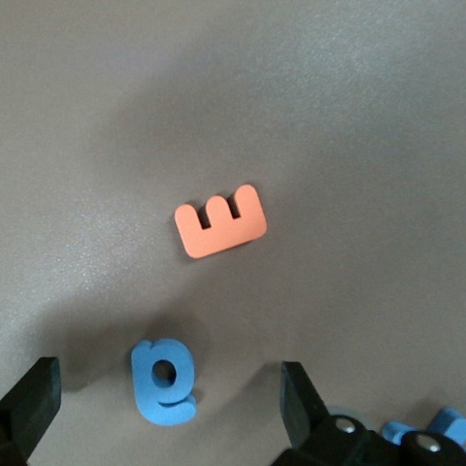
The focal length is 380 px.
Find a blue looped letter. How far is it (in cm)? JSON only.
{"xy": [166, 403], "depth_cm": 15.0}
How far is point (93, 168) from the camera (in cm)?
14.6
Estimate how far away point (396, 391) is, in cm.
15.5
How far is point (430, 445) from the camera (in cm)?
9.4
